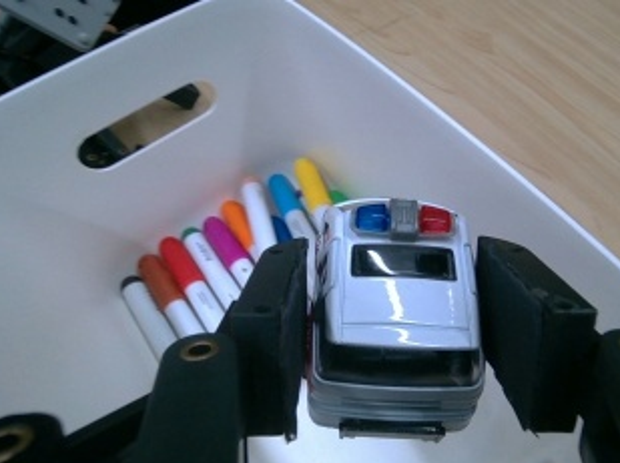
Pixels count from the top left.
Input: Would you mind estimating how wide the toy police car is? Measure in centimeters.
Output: 3.3 centimetres
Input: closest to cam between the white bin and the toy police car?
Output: The toy police car
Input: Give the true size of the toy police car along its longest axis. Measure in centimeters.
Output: 5.0 centimetres
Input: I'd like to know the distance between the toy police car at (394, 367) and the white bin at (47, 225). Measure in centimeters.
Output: 21.8 centimetres
